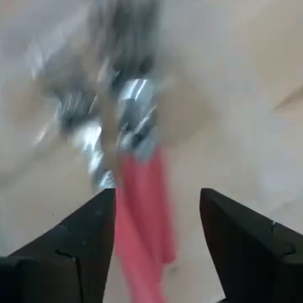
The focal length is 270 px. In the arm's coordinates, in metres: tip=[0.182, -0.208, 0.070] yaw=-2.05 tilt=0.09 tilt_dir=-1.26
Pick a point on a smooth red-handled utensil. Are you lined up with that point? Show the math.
Smooth red-handled utensil: at (139, 189)
Where the gripper would land: (143, 147)
Error right in the image ≈ -0.003 m
Error up in the image ≈ -0.029 m
Image right, in the arm's axes = (cos(yaw), sin(yaw)) = (cos(-2.05), sin(-2.05)) = (-0.461, -0.887)
Image up, in the arm's axes = (-sin(yaw), cos(yaw)) = (0.887, -0.461)
Move = error right × image right + error up × image up = -0.003 × (-0.461, -0.887) + (-0.029) × (0.887, -0.461) = (-0.024, 0.016) m
New position = tip + move = (0.182, -0.208) + (-0.024, 0.016) = (0.158, -0.192) m
Distance to move = √((-0.024)² + 0.016²) = 0.029 m
Lined up (within 0.02 m)? 0.029 ≥ 0.02, so no
